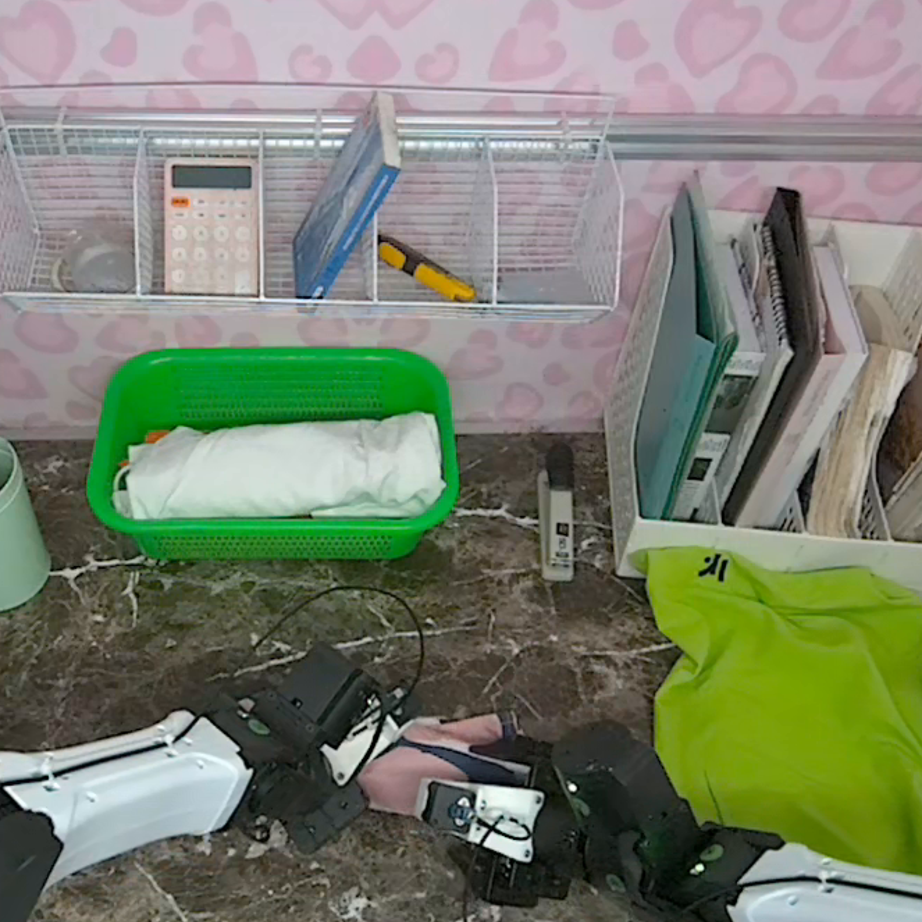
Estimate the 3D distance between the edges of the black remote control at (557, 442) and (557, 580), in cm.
16.4
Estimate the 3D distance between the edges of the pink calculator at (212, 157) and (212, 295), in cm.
12.6
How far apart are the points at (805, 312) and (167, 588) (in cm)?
66.0
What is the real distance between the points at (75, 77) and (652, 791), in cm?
77.8
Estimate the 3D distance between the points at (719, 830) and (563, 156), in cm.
61.3
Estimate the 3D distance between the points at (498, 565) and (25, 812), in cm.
70.3
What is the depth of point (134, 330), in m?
1.17
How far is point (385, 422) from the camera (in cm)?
107.2
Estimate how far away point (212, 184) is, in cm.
96.0
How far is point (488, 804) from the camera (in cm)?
76.3
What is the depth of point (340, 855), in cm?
90.9
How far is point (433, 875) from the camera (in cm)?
89.7
